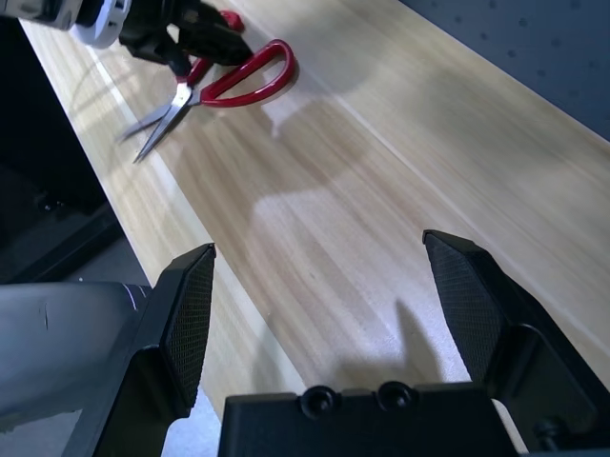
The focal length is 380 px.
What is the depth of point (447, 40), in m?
0.274
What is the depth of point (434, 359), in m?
0.208
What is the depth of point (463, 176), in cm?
23.7
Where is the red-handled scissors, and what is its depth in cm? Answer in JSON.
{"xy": [168, 114], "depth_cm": 30.8}
